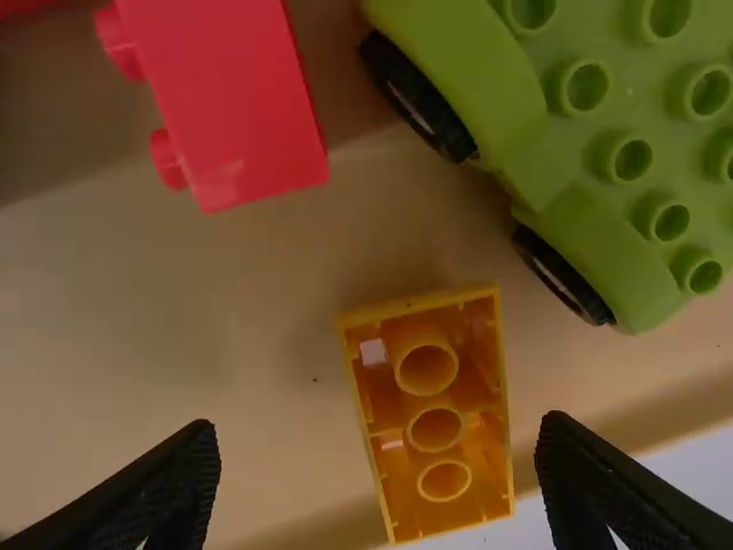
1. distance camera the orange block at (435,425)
About 10.3cm.
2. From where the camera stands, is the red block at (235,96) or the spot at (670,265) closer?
The red block at (235,96).
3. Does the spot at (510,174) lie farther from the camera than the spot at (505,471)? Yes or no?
No.
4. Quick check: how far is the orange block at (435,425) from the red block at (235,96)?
About 8.0cm.
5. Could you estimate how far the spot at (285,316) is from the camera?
About 10.8cm.
